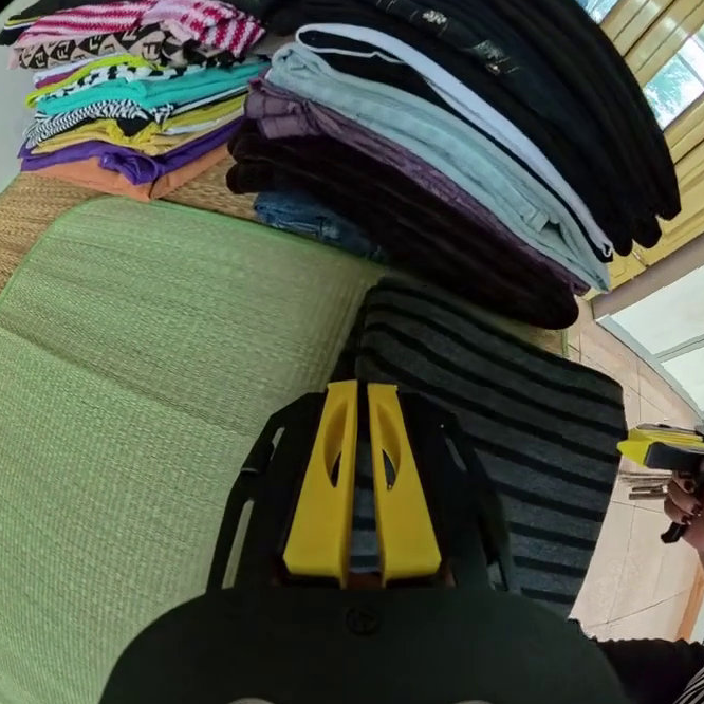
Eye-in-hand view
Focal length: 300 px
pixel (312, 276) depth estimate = 290 mm
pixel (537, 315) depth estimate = 288 mm
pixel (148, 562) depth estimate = 155 mm
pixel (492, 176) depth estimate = 216 mm
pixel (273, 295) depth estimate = 270 mm
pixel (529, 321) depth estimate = 303 mm
